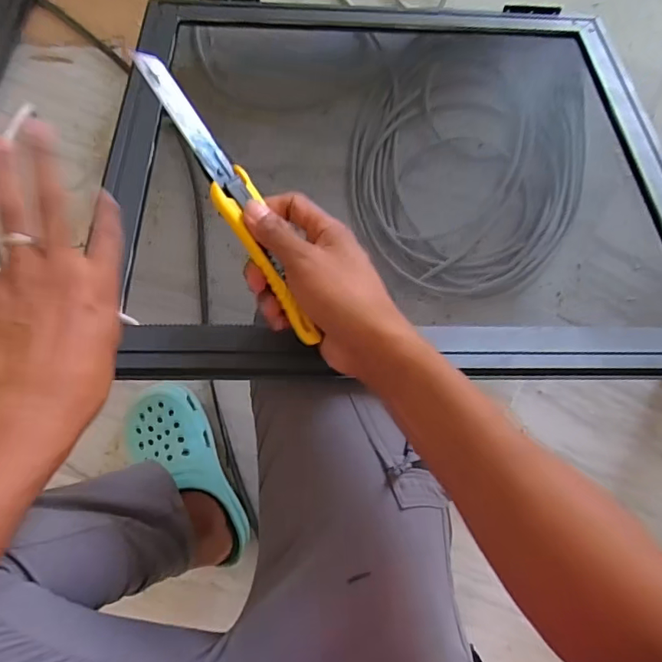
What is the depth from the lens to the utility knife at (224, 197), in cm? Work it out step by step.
Opposite edges: (148, 53), (321, 341)
Actual size parallel to the image plane ≈ 22.5 cm
Size in the image = √((321 - 148)² + (341 - 53)²) = 336 px
Focal length ≈ 500 px
Depth = focal length · actual size / size in the image = 500 · 22.5 / 336 = 33.5 cm
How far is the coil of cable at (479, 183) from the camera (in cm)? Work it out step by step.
Opposite edges: (464, 40), (464, 297)
Actual size parallel to the image plane ≈ 32.5 cm
Size in the image = 297 - 40 = 257 px
Depth = focal length · actual size / size in the image = 500 · 32.5 / 257 = 63.2 cm
